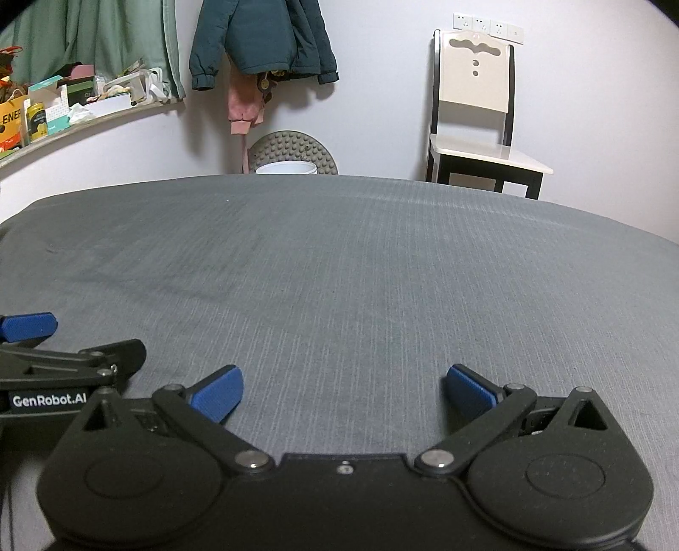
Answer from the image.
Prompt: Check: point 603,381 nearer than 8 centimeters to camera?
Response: Nope

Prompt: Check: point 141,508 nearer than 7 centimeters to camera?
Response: Yep

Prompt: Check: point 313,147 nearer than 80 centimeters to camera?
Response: Nope

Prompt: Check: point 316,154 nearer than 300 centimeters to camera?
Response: Yep

